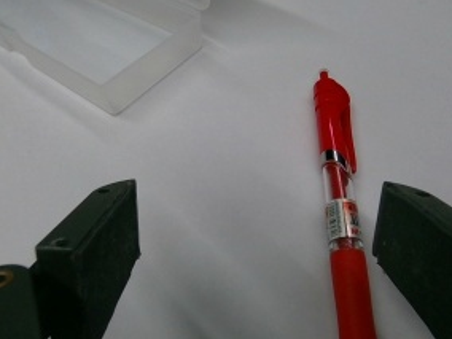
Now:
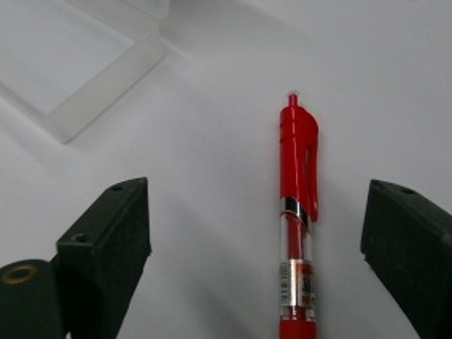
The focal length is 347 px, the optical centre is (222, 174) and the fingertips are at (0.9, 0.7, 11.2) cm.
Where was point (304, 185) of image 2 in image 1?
[342, 141]
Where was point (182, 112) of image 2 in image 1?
[222, 90]
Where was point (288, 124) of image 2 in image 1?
[322, 94]
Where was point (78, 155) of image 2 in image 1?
[128, 125]
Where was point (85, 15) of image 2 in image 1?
[127, 14]
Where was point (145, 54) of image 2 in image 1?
[187, 42]
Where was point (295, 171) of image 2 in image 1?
[332, 129]
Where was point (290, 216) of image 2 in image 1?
[331, 165]
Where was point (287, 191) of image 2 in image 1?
[326, 146]
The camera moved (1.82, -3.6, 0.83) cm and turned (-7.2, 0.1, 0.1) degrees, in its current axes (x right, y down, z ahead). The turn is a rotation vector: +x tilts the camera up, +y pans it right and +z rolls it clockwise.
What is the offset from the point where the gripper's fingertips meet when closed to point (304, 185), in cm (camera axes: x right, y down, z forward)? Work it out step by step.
In image 1: (342, 141)
Lens distortion: small
Without the rotation = (342, 141) rotated by (7.2, -0.1, -0.1) degrees = (344, 96)
Parallax in y = 96 - 185 = -89 px
Pixels from centre = 96 - 174 = -78 px
Depth = (focal length · move down - pixels from centre · move ahead) / parallax = (347 · (-3.6) - (-78) · 0.83) / (-89) = (-1249.2 - (-64.74)) / (-89) = -1184.46 / (-89) = 13.3 cm
Right of the camera = (x - centre x) · depth / focal length = (304 - 222) · 13.3 / 347 = 3.1 cm
Down from the camera = (y - centre y) · depth / focal length = (185 - 174) · 13.3 / 347 = 0.4 cm
Offset = (right, down, depth) - fingertips = (3.1, 0.4, 13.3) - (0.9, 0.7, 11.2) = (2.2, -0.3, 2.1) cm
Between the fingers? no
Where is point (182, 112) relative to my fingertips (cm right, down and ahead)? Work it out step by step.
In image 1: (222, 90)
Lens distortion: small
Without the rotation = (222, 90) rotated by (7.2, -0.1, -0.1) degrees = (221, 42)
Parallax in y = 42 - 112 = -70 px
Pixels from centre = 42 - 174 = -132 px
Depth = (focal length · move down - pixels from centre · move ahead) / parallax = (347 · (-3.6) - (-132) · 0.83) / (-70) = (-1249.2 - (-109.56)) / (-70) = -1139.64 / (-70) = 16.3 cm
Right of the camera = (x - centre x) · depth / focal length = (182 - 222) · 16.3 / 347 = -1.9 cm
Down from the camera = (y - centre y) · depth / focal length = (112 - 174) · 16.3 / 347 = -2.9 cm
Offset = (right, down, depth) - fingertips = (-1.9, -2.9, 16.3) - (0.9, 0.7, 11.2) = (-2.8, -3.6, 5.1) cm
Between the fingers? no
